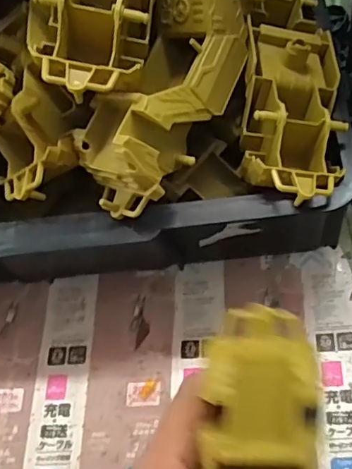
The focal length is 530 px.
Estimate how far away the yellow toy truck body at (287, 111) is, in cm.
33.0
